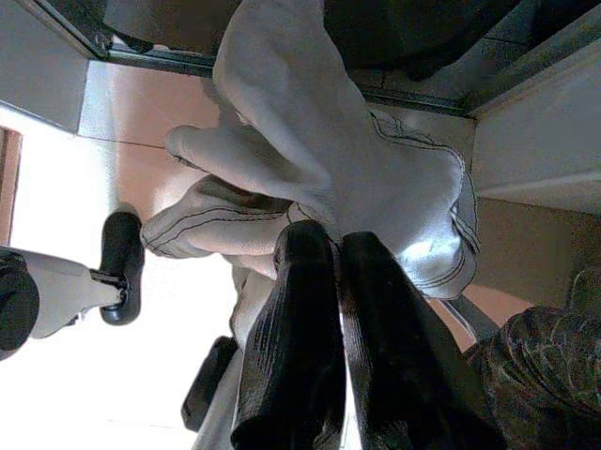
<question>Depth of the pale garment at pixel (319, 159) from the viewer?
1) 30 millimetres
2) 269 millimetres
3) 63 millimetres
4) 130 millimetres</question>
<answer>4)</answer>
<question>Please identify which of pixel (4, 97) and pixel (389, 431) is nearest the camera.
1) pixel (389, 431)
2) pixel (4, 97)</question>
<answer>1)</answer>
<question>need distance the pale garment at pixel (319, 159) to pixel (389, 431)
1) 50 millimetres
2) 88 millimetres</question>
<answer>2)</answer>
<question>quick check: pixel (139, 202) or pixel (201, 412) closer to cam?
1) pixel (201, 412)
2) pixel (139, 202)</question>
<answer>1)</answer>
<question>Distance from camera to pixel (215, 314): does it exceed 900 millimetres?
1) Yes
2) No</question>
<answer>2)</answer>
<question>Kindly provide the distance between pixel (215, 314) and pixel (482, 320).
1) 240 millimetres
2) 129 millimetres
3) 446 millimetres
4) 70 millimetres</question>
<answer>3)</answer>
<question>delta depth pixel (188, 103) vs pixel (482, 320)?
1) 591 millimetres
2) 290 millimetres
3) 70 millimetres
4) 142 millimetres</question>
<answer>2)</answer>
<question>Compute the norm of the vector from pixel (139, 202) to pixel (188, 103).
1) 190 millimetres
2) 413 millimetres
3) 280 millimetres</question>
<answer>1)</answer>
